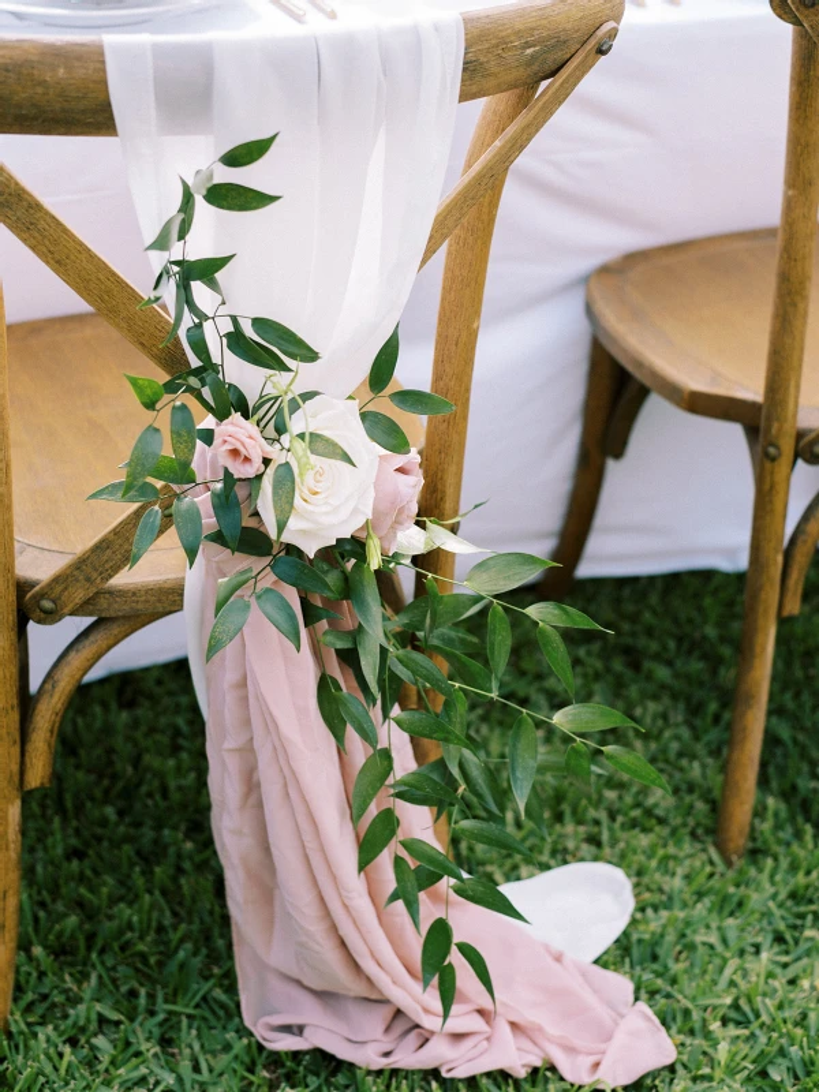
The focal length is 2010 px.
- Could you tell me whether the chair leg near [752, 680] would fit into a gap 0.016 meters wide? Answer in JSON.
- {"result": false}
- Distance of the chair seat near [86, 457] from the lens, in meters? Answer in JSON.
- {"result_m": 1.74}
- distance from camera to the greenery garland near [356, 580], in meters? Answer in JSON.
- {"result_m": 1.48}
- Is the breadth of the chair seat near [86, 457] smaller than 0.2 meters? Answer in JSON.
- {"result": false}
